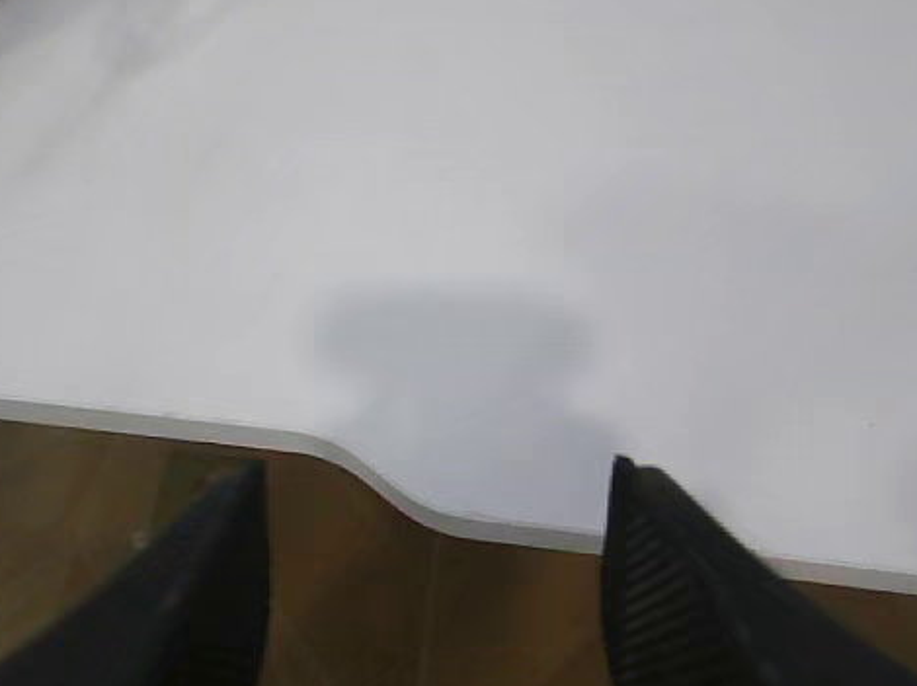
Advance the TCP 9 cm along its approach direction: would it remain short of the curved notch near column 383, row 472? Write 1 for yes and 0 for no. 1
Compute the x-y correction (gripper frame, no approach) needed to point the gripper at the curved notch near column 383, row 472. left: 1.5 cm, down: 11.0 cm
